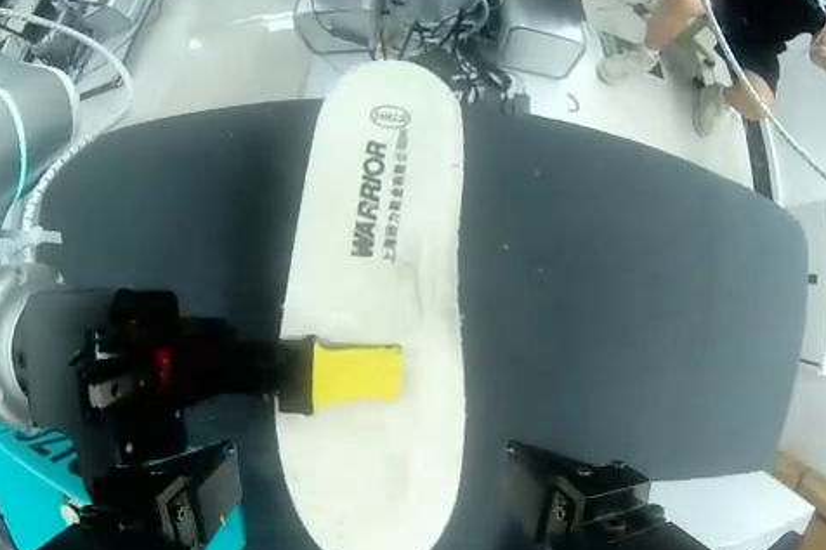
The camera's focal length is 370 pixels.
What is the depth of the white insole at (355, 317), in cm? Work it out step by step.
Actual span ≈ 7.3 cm
Edges: (283, 317), (458, 317)
Apparent span = 458 - 283 = 175 px
Distance from the camera = focal length · actual span / apparent span = 370 · 7.3 / 175 = 15.4 cm
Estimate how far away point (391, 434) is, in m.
0.15
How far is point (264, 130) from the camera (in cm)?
32.3
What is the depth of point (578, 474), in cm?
7.0
